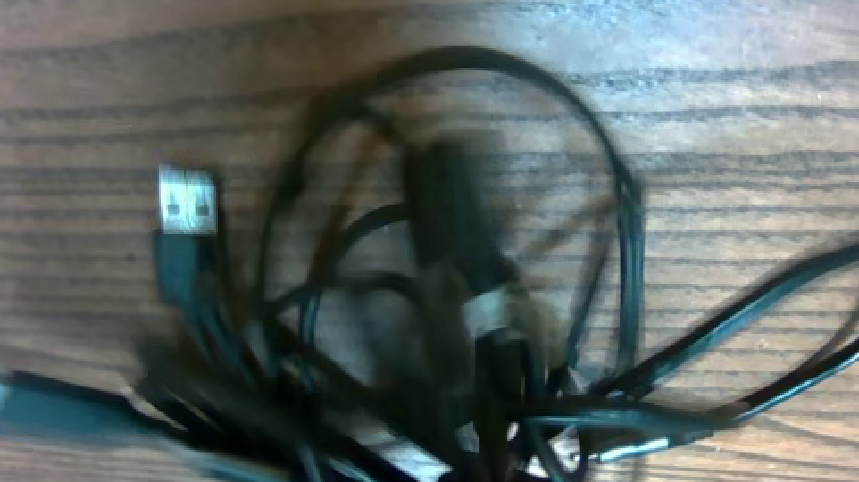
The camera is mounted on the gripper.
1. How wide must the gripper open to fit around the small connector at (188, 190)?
Close to 0.5 in.
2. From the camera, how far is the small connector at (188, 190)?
Approximately 5.4 in.
